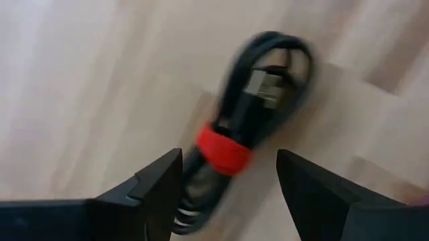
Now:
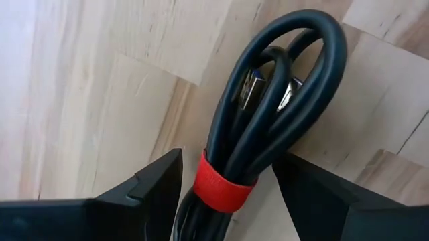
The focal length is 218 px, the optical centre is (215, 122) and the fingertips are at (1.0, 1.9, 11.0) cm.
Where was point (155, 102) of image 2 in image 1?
[183, 108]
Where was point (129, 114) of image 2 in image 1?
[161, 116]
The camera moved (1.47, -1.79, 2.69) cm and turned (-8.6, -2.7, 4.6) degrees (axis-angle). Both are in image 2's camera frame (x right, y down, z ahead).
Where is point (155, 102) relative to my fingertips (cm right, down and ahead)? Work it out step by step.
In image 1: (183, 108)
Lens distortion: small
Corrected for the turn = (183, 108) rotated by (8.6, 2.7, -4.6) degrees = (191, 77)
Shift in x = 191 − 155 = 36 px
Pixels from centre = 191 − 215 = -24 px
Depth = (focal length × move right − pixels from centre × move ahead) / shift = (218 × 1.47 − (-24) × 2.69) / 36 = (320.46 − (-64.56)) / 36 = 385.02 / 36 = 10.7 cm
Right of the camera = (x − centre x) × depth / focal length = (155 − 215) × 10.7 / 218 = -2.9 cm
Down from the camera = (y − centre y) × depth / focal length = (102 − 122) × 10.7 / 218 = -1.0 cm
Offset = (right, down, depth) − fingertips = (-2.9, -1.0, 10.7) − (1.0, 1.9, 11.0) = (-3.9, -2.9, -0.3) cm
Between the fingers? no
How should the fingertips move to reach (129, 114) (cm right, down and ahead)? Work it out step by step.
In image 1: (161, 116)
Lens distortion: small
Corrected for the turn = (161, 116) rotated by (8.6, 2.7, -4.6) degrees = (169, 87)
Shift in x = 169 − 129 = 40 px
Pixels from centre = 169 − 215 = -46 px
Depth = (focal length × move right − pixels from centre × move ahead) / shift = (218 × 1.47 − (-46) × 2.69) / 40 = (320.46 − (-123.74)) / 40 = 444.2 / 40 = 11.1 cm
Right of the camera = (x − centre x) × depth / focal length = (129 − 215) × 11.1 / 218 = -4.4 cm
Down from the camera = (y − centre y) × depth / focal length = (114 − 122) × 11.1 / 218 = -0.4 cm
Offset = (right, down, depth) − fingertips = (-4.4, -0.4, 11.1) − (1.0, 1.9, 11.0) = (-5.4, -2.3, 0.1) cm
Between the fingers? no
